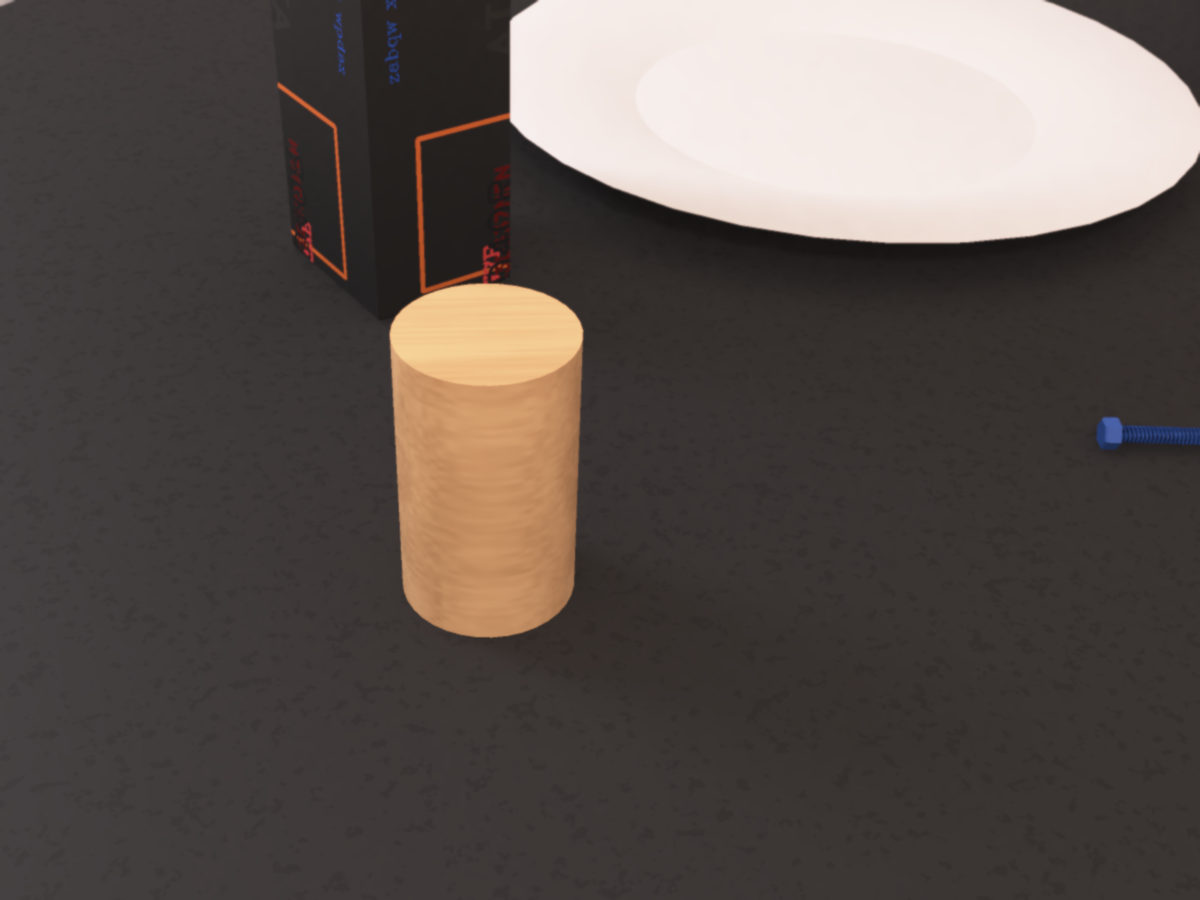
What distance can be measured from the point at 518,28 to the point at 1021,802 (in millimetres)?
326

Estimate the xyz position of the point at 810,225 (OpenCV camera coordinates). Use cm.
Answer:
(5.5, -5.8, 39.4)

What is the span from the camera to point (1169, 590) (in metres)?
0.304

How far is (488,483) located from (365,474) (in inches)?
2.68

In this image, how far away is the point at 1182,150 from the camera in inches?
17.29

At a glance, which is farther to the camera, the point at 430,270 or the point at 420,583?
the point at 430,270

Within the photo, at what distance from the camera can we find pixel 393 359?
0.859 ft

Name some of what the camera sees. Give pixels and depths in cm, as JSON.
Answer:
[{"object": "cylinder", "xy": [487, 455], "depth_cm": 26.0}]

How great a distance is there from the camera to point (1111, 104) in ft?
1.552

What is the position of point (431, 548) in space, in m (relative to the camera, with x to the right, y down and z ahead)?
(-0.031, 0.018, 0.276)

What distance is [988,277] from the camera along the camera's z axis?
15.90 inches

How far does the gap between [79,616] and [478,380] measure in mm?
95

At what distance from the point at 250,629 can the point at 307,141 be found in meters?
0.141

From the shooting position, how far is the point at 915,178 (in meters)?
0.441

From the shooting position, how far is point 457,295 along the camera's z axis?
0.275 metres

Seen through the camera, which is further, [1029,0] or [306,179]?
[1029,0]

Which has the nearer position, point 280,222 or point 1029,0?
point 280,222

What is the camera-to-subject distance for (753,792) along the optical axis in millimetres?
257
